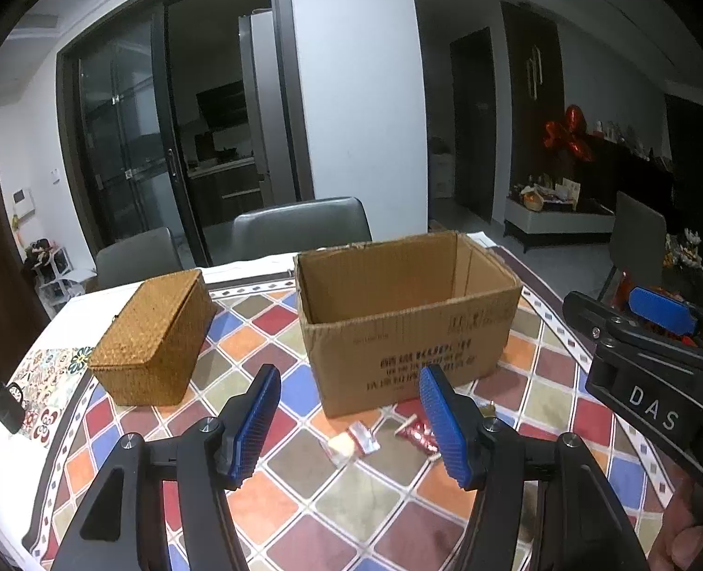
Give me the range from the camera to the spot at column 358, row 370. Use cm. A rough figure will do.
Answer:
27 centimeters
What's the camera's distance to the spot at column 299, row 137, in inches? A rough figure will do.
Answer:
48 inches
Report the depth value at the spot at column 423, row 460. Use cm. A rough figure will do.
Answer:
26 centimeters
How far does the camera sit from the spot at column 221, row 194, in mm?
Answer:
3073 millimeters
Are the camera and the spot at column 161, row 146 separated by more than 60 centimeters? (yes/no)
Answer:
yes
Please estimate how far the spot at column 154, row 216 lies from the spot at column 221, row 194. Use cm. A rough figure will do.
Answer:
178 centimeters
